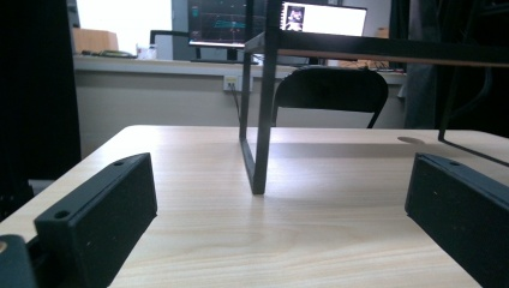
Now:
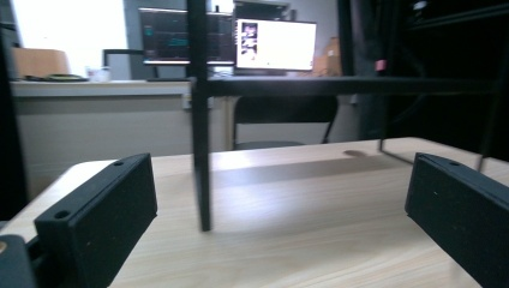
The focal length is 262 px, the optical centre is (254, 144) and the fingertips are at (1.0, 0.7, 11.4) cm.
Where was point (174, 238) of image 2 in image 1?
[225, 197]
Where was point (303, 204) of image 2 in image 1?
[360, 181]
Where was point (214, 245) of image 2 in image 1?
[267, 208]
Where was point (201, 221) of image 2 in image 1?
[250, 185]
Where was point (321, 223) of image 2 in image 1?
[378, 200]
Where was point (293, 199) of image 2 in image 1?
[347, 175]
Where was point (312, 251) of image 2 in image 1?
[371, 225]
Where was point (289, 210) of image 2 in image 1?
[346, 185]
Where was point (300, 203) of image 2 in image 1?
[357, 179]
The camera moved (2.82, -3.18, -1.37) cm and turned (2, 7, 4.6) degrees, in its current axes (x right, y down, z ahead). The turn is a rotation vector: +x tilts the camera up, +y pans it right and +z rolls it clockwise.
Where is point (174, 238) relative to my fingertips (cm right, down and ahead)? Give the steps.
Same point in image 1: (225, 197)
Lens distortion: small
Without the rotation = (225, 197) rotated by (-2, -7, -4.6) degrees = (197, 211)
Shift in y = 211 − 238 = -27 px
Pixels from centre = 211 − 144 = 67 px
Depth = (focal length × move down − pixels from centre × move ahead) ÷ shift = (262 × (-3.18) − 67 × (-1.37)) ÷ (-27) = (-833.16 − (-91.79)) ÷ (-27) = -741.37 ÷ (-27) = 27.5 cm
Right of the camera = (x − centre x) × depth ÷ focal length = (174 − 254) × 27.5 ÷ 262 = -8.4 cm
Down from the camera = (y − centre y) × depth ÷ focal length = (238 − 144) × 27.5 ÷ 262 = 9.9 cm
From the fingertips = (right, down, depth) − fingertips = (-8.4, 9.9, 27.5) − (1.0, 0.7, 11.4) = (-9.4, 9.2, 16.1) cm
Is that point where the fingertips would close? no
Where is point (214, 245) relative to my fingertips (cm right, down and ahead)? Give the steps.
Same point in image 1: (267, 208)
Lens distortion: small
Without the rotation = (267, 208) rotated by (-2, -7, -4.6) degrees = (240, 218)
Shift in y = 218 − 245 = -27 px
Pixels from centre = 218 − 144 = 74 px
Depth = (focal length × move down − pixels from centre × move ahead) ÷ shift = (262 × (-3.18) − 74 × (-1.37)) ÷ (-27) = (-833.16 − (-101.38)) ÷ (-27) = -731.78 ÷ (-27) = 27.1 cm
Right of the camera = (x − centre x) × depth ÷ focal length = (214 − 254) × 27.1 ÷ 262 = -4.1 cm
Down from the camera = (y − centre y) × depth ÷ focal length = (245 − 144) × 27.1 ÷ 262 = 10.4 cm
From the fingertips = (right, down, depth) − fingertips = (-4.1, 10.4, 27.1) − (1.0, 0.7, 11.4) = (-5.1, 9.7, 15.7) cm
Is that point where the fingertips would close? no
